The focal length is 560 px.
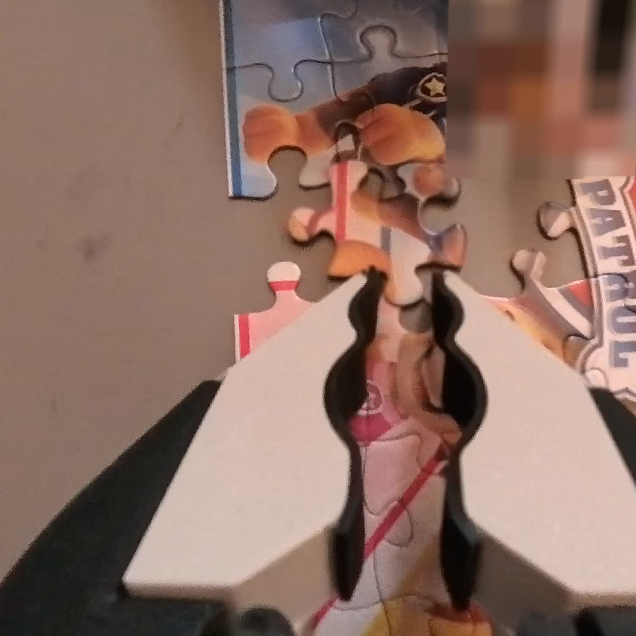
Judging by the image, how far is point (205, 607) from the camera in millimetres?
65

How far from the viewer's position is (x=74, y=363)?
0.542ft

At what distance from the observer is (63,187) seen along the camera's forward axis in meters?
0.18

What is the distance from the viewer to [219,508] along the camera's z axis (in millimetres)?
76

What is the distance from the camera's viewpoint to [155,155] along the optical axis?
17.7 centimetres

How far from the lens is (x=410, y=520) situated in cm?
14.1

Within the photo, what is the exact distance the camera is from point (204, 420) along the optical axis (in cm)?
9.0
